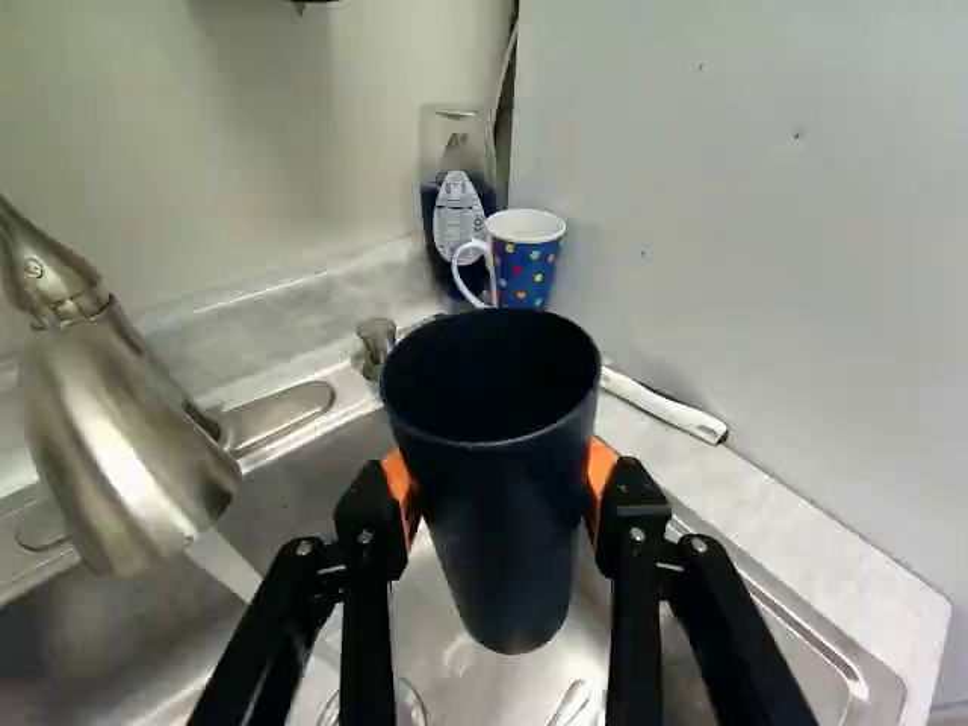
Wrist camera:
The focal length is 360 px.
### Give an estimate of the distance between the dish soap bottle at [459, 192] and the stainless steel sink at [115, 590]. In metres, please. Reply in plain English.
Around 0.489 m, point to point.

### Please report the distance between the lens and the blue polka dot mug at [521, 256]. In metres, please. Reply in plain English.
Around 0.379 m.

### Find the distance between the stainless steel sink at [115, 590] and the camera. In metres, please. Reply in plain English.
Roughly 0.295 m from the viewpoint.

